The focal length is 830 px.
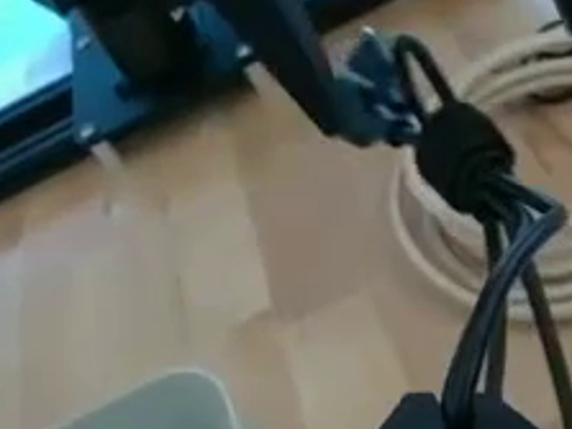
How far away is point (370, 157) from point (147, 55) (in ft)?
0.546

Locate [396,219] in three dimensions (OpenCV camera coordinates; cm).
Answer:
(5.2, 0.3, 38.1)

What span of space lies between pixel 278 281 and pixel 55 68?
0.297 m

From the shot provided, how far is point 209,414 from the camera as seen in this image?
0.294m

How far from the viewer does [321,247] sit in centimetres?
40.7

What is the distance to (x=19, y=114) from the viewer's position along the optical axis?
0.581 meters

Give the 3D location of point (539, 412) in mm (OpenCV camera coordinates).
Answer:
(95, 74, 299)

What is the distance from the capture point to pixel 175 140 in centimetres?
52.2

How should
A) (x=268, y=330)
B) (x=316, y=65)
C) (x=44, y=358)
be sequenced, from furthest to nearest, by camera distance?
(x=44, y=358) > (x=268, y=330) > (x=316, y=65)

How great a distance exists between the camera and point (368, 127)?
0.586 ft

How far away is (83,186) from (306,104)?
1.263 feet

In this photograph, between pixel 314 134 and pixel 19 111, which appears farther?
pixel 19 111

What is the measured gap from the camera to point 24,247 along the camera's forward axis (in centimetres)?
51.5

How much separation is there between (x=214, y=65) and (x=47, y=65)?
16.6cm

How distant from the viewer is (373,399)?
0.336m

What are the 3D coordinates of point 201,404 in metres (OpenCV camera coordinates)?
(-0.029, 0.067, 0.289)

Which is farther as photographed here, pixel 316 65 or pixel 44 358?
pixel 44 358

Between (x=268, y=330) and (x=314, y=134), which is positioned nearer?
(x=268, y=330)

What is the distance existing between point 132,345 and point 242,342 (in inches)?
2.52

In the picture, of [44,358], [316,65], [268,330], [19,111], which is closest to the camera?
[316,65]

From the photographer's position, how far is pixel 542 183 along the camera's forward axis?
37.4cm

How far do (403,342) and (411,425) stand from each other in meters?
0.261

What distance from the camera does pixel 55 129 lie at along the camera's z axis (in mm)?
550
